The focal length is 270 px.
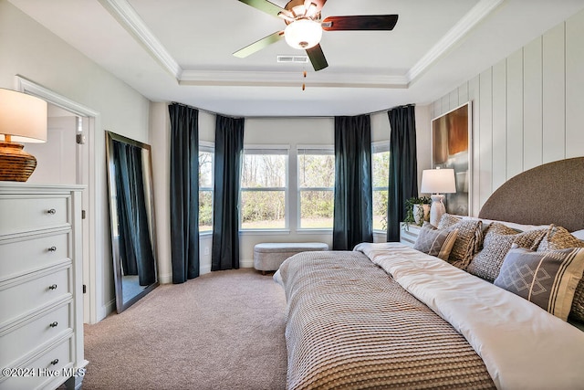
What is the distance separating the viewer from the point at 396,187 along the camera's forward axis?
410cm

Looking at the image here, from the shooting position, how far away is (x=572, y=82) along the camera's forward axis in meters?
1.99

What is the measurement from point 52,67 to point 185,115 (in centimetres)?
178

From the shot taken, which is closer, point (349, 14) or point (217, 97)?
point (349, 14)

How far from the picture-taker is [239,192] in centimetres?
446

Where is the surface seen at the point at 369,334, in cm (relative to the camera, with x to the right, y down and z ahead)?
(32, 58, 114)

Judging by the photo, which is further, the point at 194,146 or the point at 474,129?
the point at 194,146

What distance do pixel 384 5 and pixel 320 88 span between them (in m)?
1.26

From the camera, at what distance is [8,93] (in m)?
1.48

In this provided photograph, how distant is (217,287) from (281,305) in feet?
3.44

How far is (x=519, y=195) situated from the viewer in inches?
94.0

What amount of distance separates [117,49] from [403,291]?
2.99 metres

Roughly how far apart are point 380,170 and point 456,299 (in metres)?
3.28

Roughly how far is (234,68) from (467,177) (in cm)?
294

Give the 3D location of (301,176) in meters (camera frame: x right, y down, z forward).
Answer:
(0.16, -0.31, 4.65)

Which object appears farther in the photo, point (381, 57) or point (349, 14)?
point (381, 57)

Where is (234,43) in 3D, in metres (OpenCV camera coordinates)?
(-0.56, -1.46, 2.63)

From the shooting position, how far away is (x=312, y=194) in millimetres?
4656

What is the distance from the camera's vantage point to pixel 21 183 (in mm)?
1388

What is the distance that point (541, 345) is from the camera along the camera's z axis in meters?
1.01

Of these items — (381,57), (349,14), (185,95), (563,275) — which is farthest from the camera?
(185,95)

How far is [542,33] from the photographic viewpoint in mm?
2176

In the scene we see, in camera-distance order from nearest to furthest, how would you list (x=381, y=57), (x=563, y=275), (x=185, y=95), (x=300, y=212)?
(x=563, y=275), (x=381, y=57), (x=185, y=95), (x=300, y=212)
